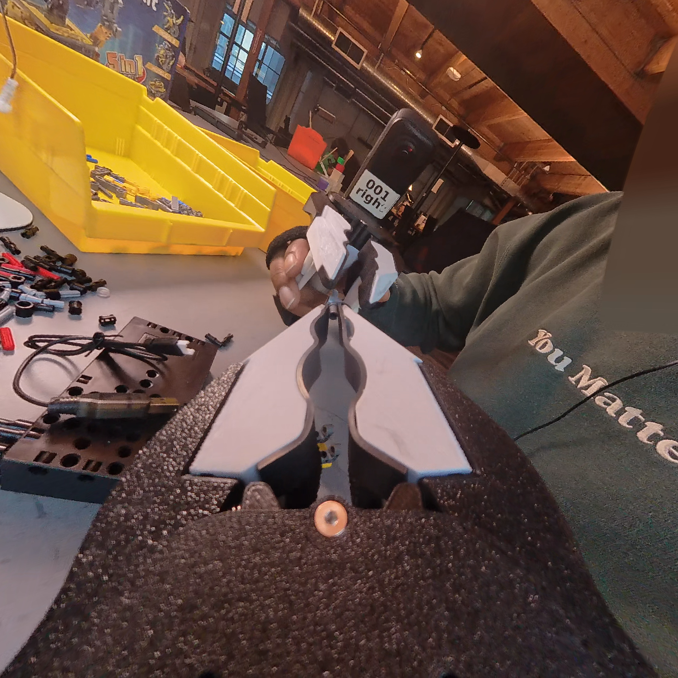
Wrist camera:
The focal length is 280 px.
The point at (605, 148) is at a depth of 3223 mm.
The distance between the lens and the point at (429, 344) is 444 mm.
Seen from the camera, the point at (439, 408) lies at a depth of 80 mm.
